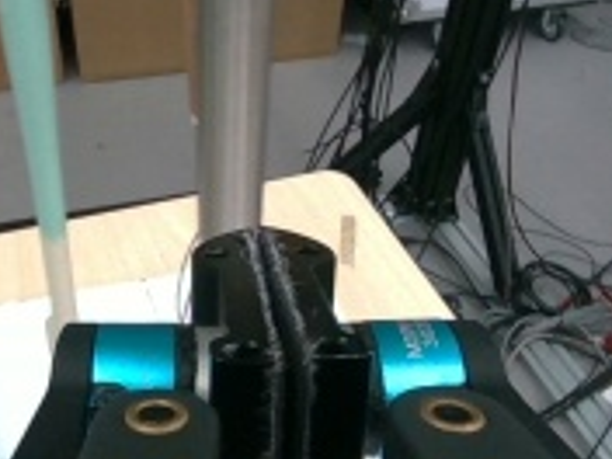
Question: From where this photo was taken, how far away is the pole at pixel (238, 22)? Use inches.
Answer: approx. 6.9 in

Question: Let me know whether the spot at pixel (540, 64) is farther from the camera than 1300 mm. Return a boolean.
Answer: true

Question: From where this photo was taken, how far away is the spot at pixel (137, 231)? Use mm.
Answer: approx. 637 mm

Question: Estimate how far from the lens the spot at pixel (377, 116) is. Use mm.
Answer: approx. 1602 mm

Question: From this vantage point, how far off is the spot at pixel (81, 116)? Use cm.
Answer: approx. 183.6 cm

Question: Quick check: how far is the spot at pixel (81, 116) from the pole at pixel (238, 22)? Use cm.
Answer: approx. 176.3 cm

